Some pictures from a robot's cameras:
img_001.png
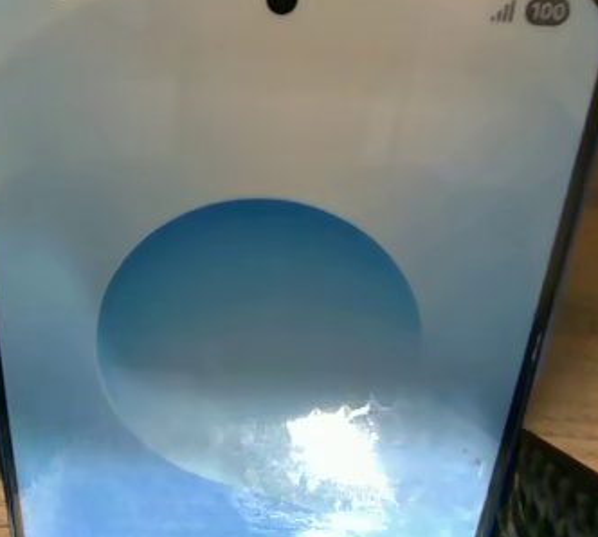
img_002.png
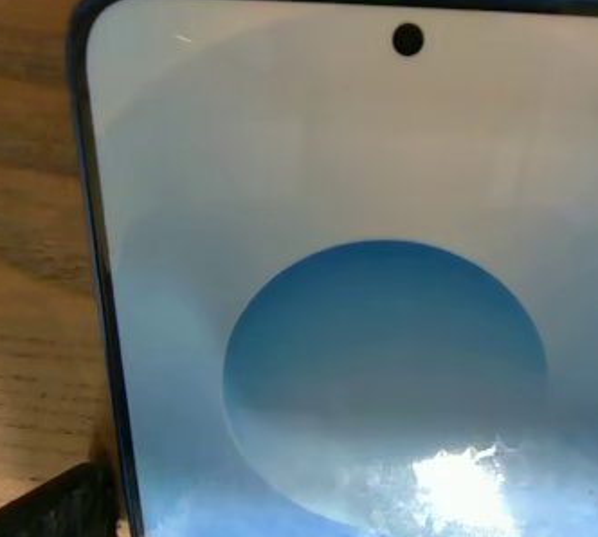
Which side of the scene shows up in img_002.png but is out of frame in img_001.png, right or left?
left
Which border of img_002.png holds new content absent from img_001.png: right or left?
left
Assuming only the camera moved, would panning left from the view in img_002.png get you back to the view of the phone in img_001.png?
no
